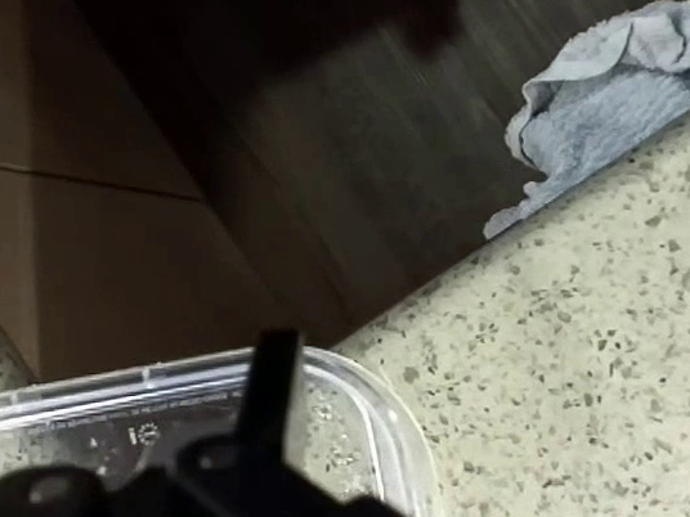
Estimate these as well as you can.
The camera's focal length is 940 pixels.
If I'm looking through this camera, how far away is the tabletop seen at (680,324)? approximately 32.9 centimeters
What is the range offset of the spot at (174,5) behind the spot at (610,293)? approximately 83.9 centimeters
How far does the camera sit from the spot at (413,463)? approximately 33.7 centimeters
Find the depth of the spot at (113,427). approximately 34.5 centimeters
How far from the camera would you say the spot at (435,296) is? approximately 33.8 centimeters
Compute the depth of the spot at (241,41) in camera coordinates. approximately 116.9 centimeters
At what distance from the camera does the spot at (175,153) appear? approximately 117.0 centimeters
